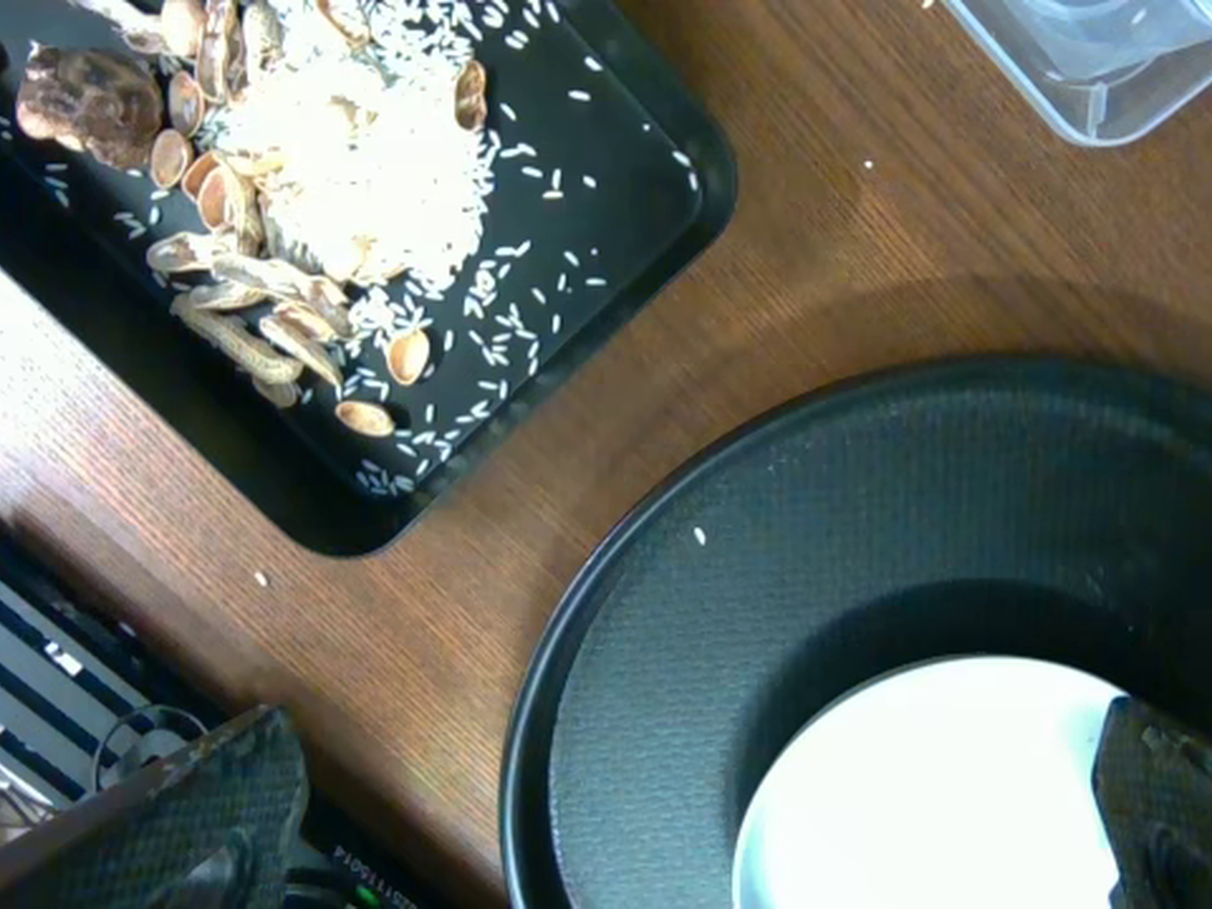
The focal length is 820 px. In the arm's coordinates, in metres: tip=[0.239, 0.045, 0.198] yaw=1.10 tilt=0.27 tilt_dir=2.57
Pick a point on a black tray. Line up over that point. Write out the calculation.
Black tray: pixel (1039, 508)
Going straight down, the gripper lands at: (690, 438)
Error right in the image: about 0.132 m
Error up in the image: about -0.026 m
Image right, in the arm's axes = (cos(yaw), sin(yaw)) = (cos(1.10), sin(1.10)) = (0.454, 0.891)
Image up, in the arm's axes = (-sin(yaw), cos(yaw)) = (-0.891, 0.454)
Move = error right * image right + error up * image up = 0.132 * (0.454, 0.891) + (-0.026) * (-0.891, 0.454) = (0.083, 0.106) m
New position = tip + move = (0.239, 0.045) + (0.083, 0.106) = (0.322, 0.151) m
Length of the move = sqrt(0.083^2 + 0.106^2) = 0.135 m
Already lined up (within 0.02 m)? 0.135 >= 0.02, so no
